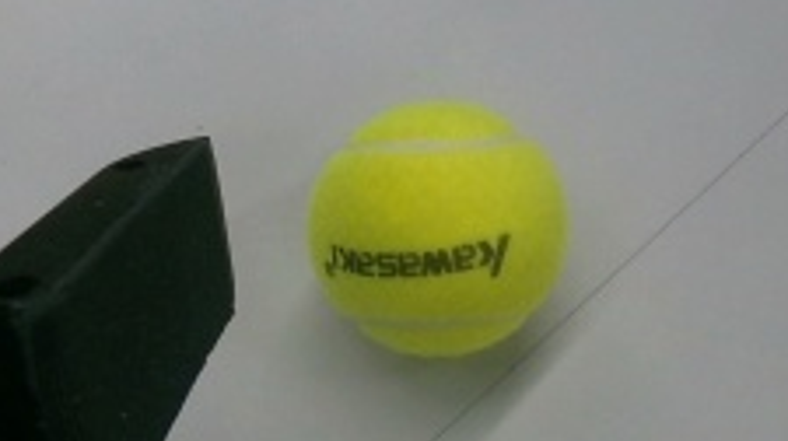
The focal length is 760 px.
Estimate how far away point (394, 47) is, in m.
0.277
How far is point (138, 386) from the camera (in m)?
0.078
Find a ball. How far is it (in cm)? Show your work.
Location: (439, 229)
Opposite edges: (352, 142), (528, 318)
Size in pixels = √((528 − 352)² + (318 − 142)²) = 249 px
True size ≈ 6.0 cm
Depth = focal length × true size / size in pixels = 760 × 6.0 / 249 = 18.3 cm
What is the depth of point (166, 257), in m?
0.083
